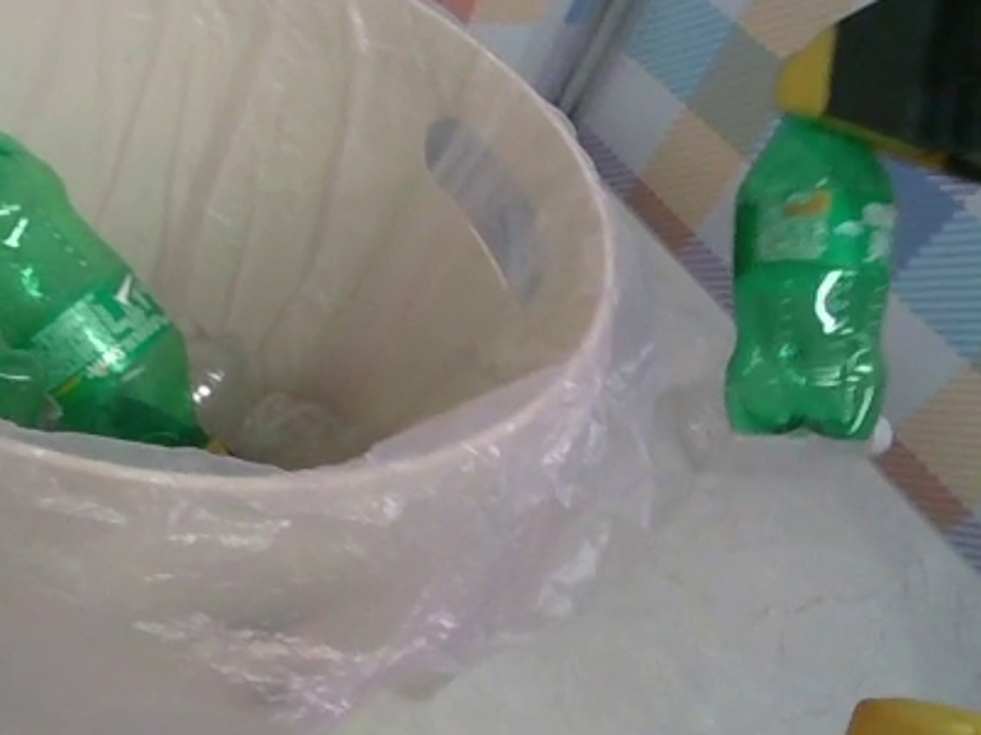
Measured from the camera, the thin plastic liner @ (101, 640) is 18.1 centimeters away.
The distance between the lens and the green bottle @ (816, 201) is 37.5 centimeters.
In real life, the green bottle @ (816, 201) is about 12.0 centimeters long.
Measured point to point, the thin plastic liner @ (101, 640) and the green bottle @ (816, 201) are 32.6 centimeters apart.
